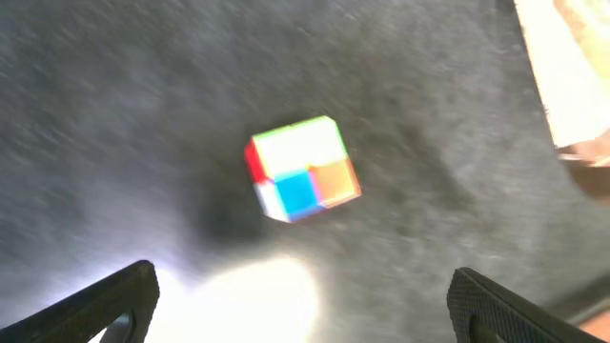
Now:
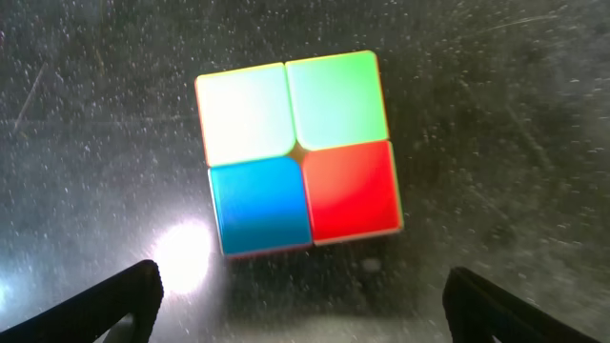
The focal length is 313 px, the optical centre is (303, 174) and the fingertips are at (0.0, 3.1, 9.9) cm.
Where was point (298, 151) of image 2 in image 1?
[312, 169]
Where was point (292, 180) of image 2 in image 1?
[309, 182]
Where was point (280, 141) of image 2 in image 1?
[303, 165]
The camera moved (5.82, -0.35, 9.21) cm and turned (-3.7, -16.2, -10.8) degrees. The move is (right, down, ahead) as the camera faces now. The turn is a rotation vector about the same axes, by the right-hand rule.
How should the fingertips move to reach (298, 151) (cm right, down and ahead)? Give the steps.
Match in image 1: (312, 169)
Lens distortion: small
With the camera's turn undone = (312, 169) rotated by (3.7, 16.2, 10.8) degrees = (406, 158)
Shift in x = 406 - 298 = 108 px
Pixels from centre = 406 - 303 = 103 px
Depth = (focal length * move right - pixels from centre * move ahead) / shift = (313 * 5.82 - 103 * 9.21) / 108 = (1821.66 - 948.63) / 108 = 873.03 / 108 = 8.1 cm
Right of the camera = (x - centre x) * depth / focal length = (298 - 303) * 8.1 / 313 = -0.1 cm
Down from the camera = (y - centre y) * depth / focal length = (151 - 174) * 8.1 / 313 = -0.6 cm
Offset = (right, down, depth) - fingertips = (-0.1, -0.6, 8.1) - (0.0, 3.1, 9.9) = (-0.1, -3.7, -1.8) cm
Would closing now pinch that exact spot? no
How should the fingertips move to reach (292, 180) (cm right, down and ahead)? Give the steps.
Match in image 1: (309, 182)
Lens distortion: small
With the camera's turn undone = (309, 182) rotated by (3.7, 16.2, 10.8) degrees = (400, 171)
Shift in x = 400 - 292 = 108 px
Pixels from centre = 400 - 303 = 97 px
Depth = (focal length * move right - pixels from centre * move ahead) / shift = (313 * 5.82 - 97 * 9.21) / 108 = (1821.66 - 893.37) / 108 = 928.29 / 108 = 8.6 cm
Right of the camera = (x - centre x) * depth / focal length = (292 - 303) * 8.6 / 313 = -0.3 cm
Down from the camera = (y - centre y) * depth / focal length = (180 - 174) * 8.6 / 313 = 0.2 cm
Offset = (right, down, depth) - fingertips = (-0.3, 0.2, 8.6) - (0.0, 3.1, 9.9) = (-0.3, -2.9, -1.3) cm
Would closing now pinch that exact spot? no
